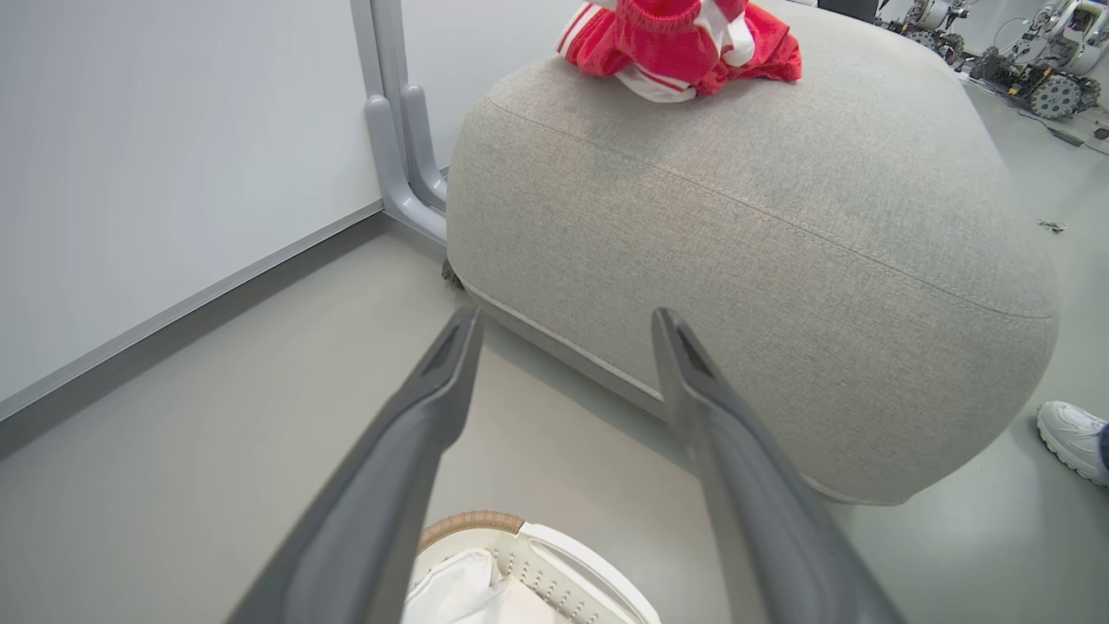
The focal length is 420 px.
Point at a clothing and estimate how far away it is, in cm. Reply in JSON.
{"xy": [679, 46], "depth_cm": 32.8}
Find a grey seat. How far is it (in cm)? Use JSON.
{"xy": [783, 209], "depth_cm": 31.6}
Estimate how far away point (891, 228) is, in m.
0.301
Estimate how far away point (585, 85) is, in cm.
39.7
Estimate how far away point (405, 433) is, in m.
0.069
